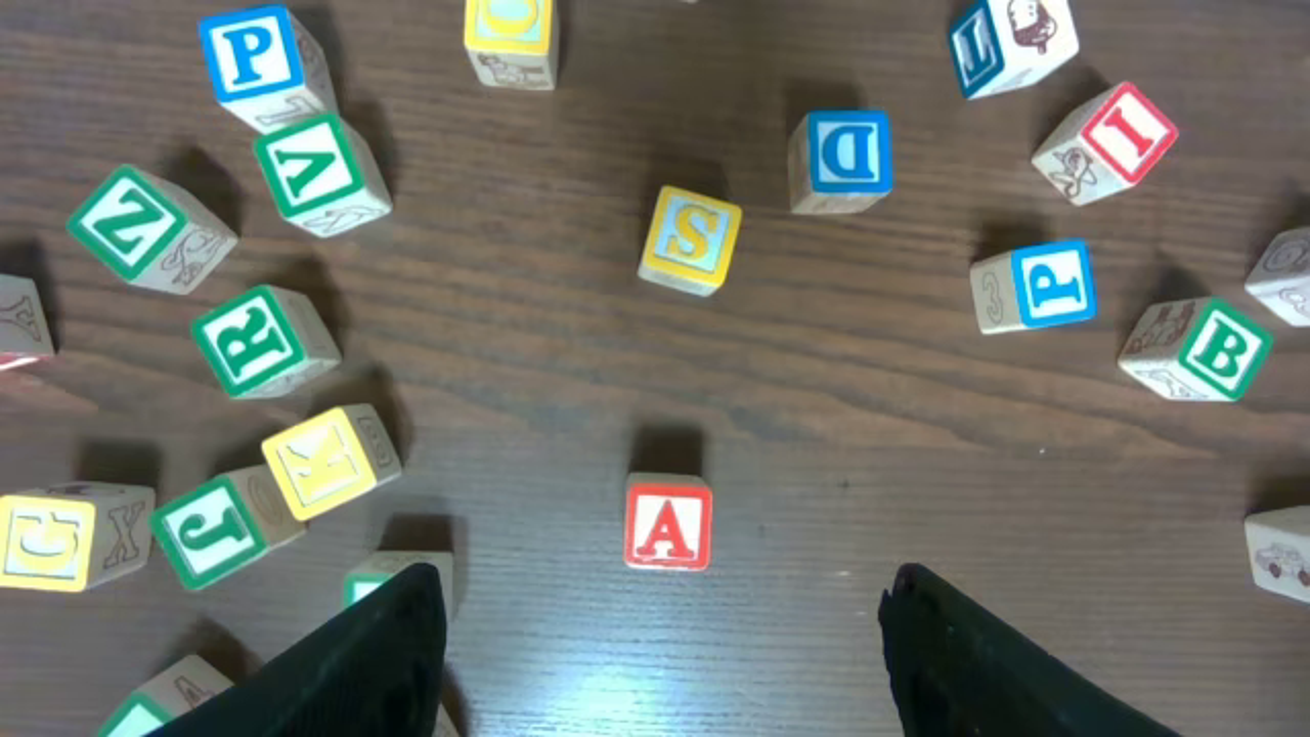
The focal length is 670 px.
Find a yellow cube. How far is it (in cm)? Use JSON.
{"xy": [699, 222], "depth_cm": 23.4}
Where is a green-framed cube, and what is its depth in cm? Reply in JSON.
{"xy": [316, 156], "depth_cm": 22.5}
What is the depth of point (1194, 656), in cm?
27.5
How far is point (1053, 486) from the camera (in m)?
0.272
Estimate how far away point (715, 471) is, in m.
0.263
